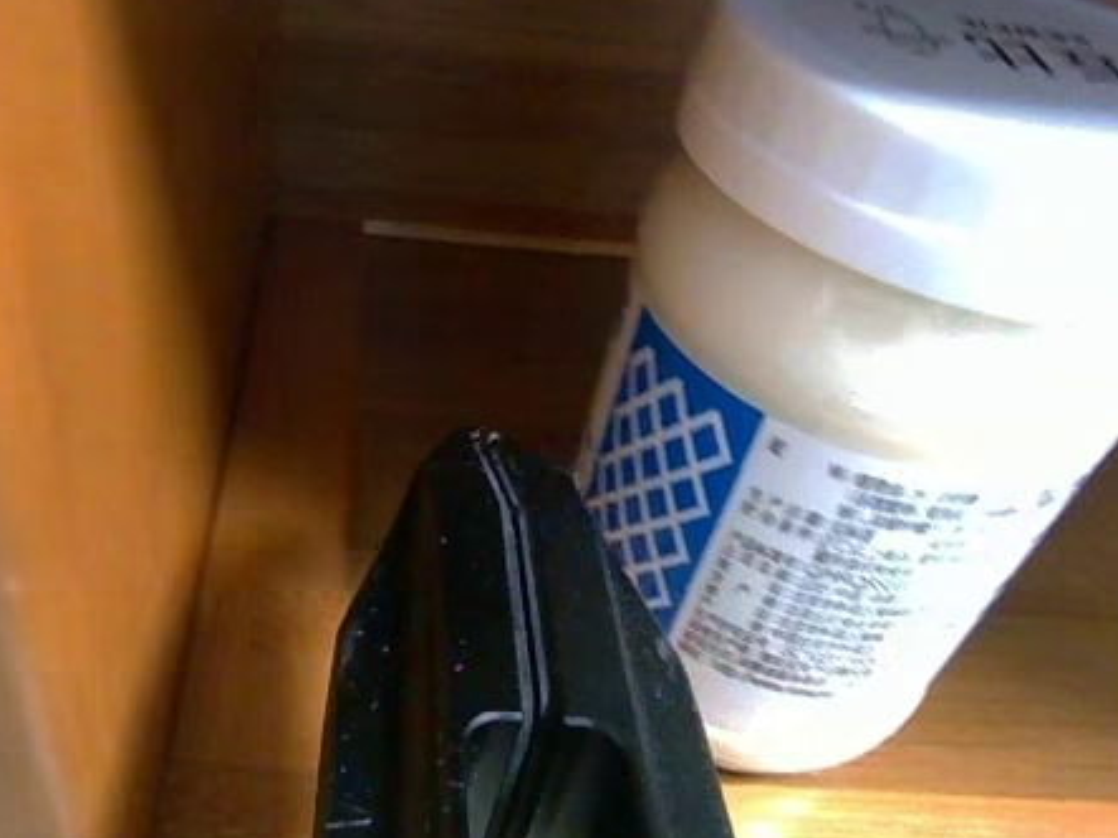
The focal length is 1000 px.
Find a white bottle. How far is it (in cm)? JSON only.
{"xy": [927, 256], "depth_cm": 8.6}
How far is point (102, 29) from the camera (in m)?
0.077
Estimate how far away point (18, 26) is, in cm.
6.0
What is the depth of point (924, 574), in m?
0.109
